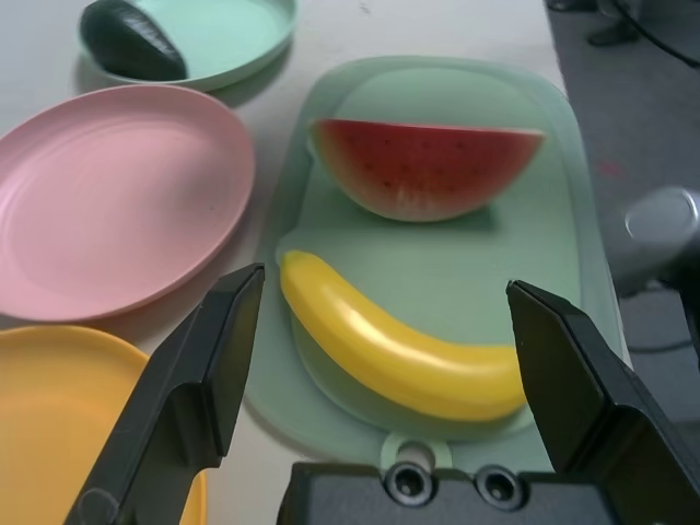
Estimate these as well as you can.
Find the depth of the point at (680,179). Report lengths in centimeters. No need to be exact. The distance from the camera to the point at (680,179) is 132 cm.
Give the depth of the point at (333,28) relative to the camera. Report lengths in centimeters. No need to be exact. In camera coordinates, the point at (333,28) has a depth of 42 cm.
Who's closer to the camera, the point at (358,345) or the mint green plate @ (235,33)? Between the point at (358,345) and the mint green plate @ (235,33), the one closer to the camera is the point at (358,345).
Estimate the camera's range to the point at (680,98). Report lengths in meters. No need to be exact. The estimated depth of the point at (680,98) from the camera is 1.50 m.
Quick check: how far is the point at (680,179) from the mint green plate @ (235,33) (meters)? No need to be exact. The distance of the point at (680,179) from the mint green plate @ (235,33) is about 1.45 m.
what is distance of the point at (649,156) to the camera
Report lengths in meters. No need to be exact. In this image, the depth of the point at (649,156) is roughly 1.38 m.
